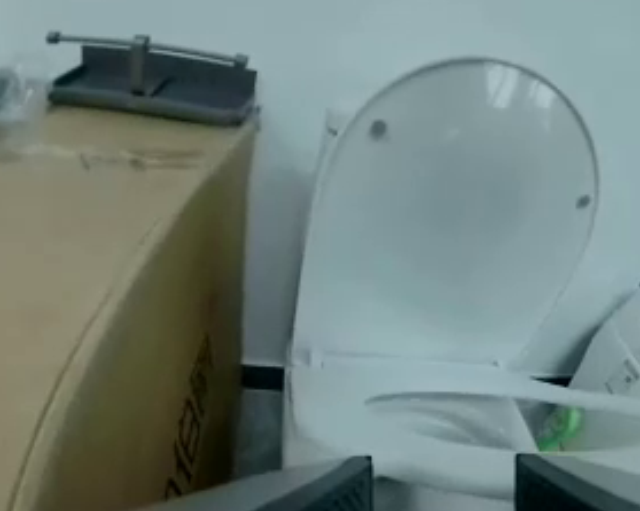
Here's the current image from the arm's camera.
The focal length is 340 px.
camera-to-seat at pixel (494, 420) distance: 16.5 inches
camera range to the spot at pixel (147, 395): 9.7 inches
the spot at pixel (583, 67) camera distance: 17.6 inches
